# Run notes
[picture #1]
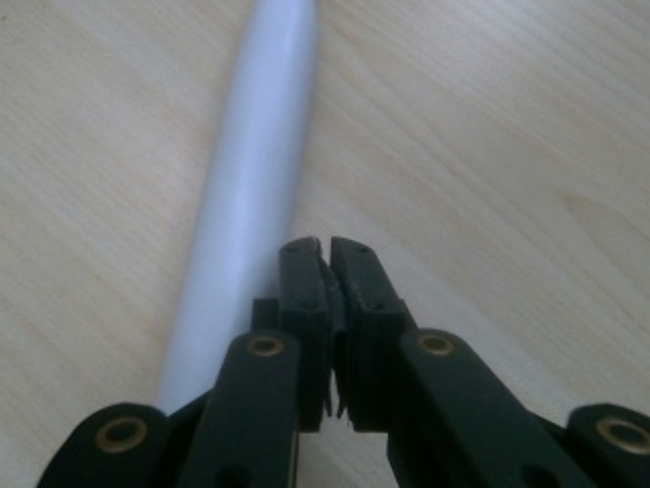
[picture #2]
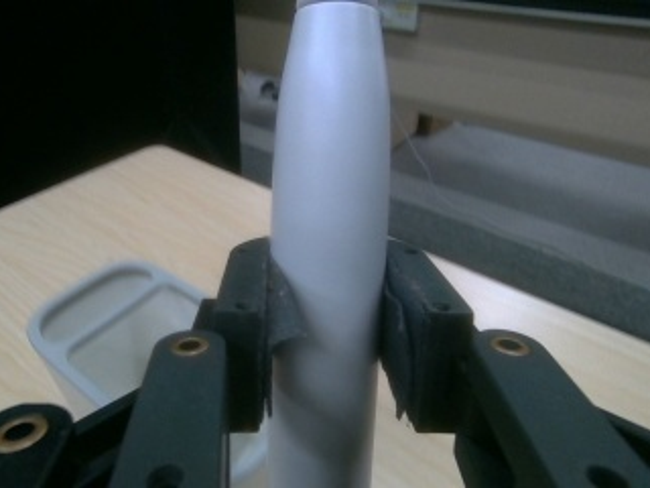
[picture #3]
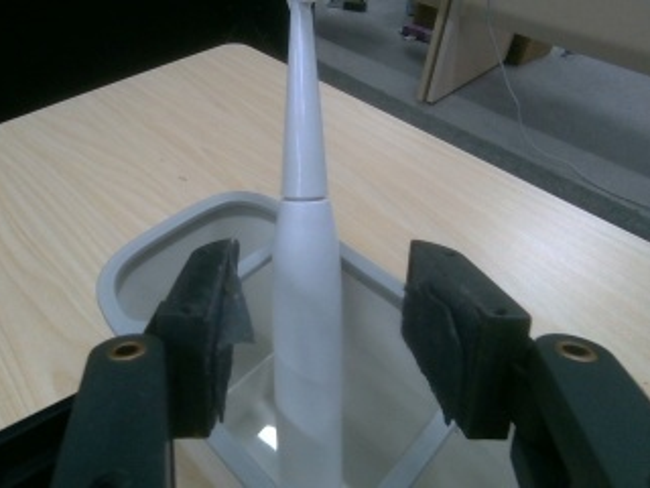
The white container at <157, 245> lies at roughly 154 millimeters from the camera.
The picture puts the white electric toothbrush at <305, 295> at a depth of 141 millimeters.
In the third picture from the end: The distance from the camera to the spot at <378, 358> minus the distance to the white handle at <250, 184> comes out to -43 millimeters.
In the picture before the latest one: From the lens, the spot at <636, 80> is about 1322 millimeters away.
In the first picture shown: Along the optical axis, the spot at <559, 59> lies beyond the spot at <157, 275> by 57 millimeters.
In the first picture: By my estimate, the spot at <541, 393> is 136 millimeters from the camera.
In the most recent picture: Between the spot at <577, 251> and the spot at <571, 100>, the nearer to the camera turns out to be the spot at <577, 251>.
